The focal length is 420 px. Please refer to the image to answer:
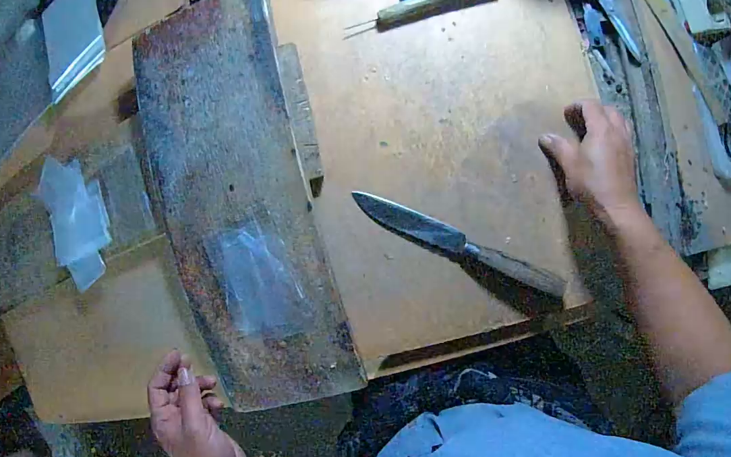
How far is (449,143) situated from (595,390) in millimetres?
310

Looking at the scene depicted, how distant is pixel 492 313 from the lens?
0.45 m

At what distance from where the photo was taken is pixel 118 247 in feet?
1.55

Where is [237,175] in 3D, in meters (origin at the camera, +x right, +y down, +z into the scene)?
(-0.136, -0.057, 0.424)

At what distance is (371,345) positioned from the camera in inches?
18.72

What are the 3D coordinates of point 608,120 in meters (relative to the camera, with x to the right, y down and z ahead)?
(0.241, -0.117, 0.360)

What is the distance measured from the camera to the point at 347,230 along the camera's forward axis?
1.539ft

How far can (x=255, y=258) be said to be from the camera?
1.417 feet

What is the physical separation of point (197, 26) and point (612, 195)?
47.2cm

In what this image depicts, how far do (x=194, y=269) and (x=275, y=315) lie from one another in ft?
0.36

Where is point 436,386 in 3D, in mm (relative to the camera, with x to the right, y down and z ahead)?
(78, 179, 443)

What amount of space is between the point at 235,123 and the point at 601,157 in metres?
0.37

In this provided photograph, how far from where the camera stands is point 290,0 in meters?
0.47

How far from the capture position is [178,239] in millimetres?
439

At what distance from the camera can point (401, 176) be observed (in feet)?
1.50

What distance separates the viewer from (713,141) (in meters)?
0.38

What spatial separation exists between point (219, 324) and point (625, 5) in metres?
0.64
